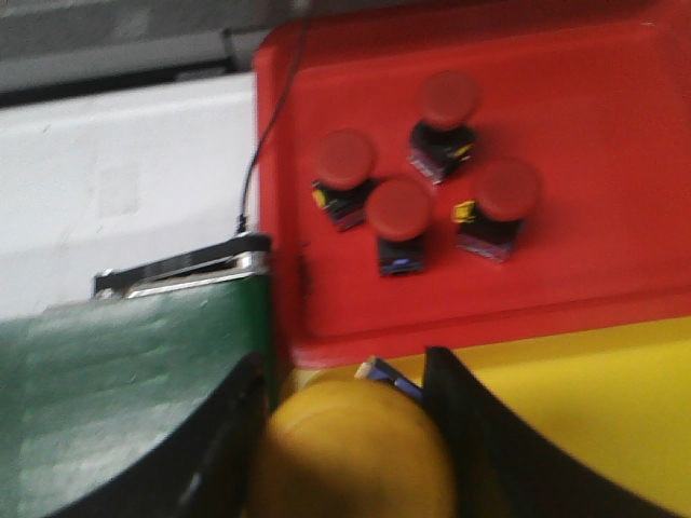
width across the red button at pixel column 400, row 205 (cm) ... 3.7
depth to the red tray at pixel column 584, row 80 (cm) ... 40.5
